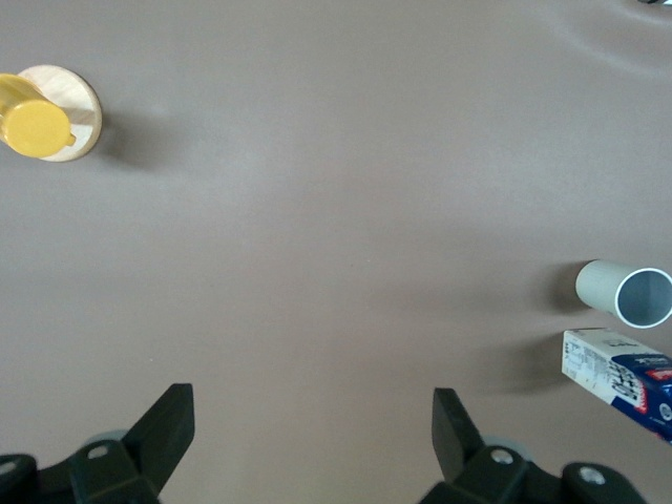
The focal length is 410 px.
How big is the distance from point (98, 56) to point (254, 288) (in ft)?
1.29

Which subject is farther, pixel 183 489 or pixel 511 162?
pixel 183 489

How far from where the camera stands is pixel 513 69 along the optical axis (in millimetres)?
583

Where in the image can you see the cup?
[627, 293]

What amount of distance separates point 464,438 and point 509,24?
631 millimetres

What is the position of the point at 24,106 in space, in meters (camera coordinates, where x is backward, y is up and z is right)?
(-0.418, 0.155, -0.326)

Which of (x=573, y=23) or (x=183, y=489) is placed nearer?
(x=573, y=23)

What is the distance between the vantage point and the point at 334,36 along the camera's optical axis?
0.57m

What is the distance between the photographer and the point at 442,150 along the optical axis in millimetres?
598

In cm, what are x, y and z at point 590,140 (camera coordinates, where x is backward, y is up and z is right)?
(-60.0, 17.3, 37.4)

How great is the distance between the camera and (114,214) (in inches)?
23.56

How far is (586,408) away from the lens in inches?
26.12

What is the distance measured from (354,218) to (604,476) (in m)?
0.53

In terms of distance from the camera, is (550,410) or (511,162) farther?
(550,410)

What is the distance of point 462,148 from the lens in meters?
0.60

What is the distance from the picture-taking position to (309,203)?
0.60 m

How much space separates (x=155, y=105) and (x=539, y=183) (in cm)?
57.3

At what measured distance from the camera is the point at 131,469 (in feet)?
0.31

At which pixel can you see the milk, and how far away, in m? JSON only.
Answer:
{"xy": [620, 379], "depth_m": 0.520}
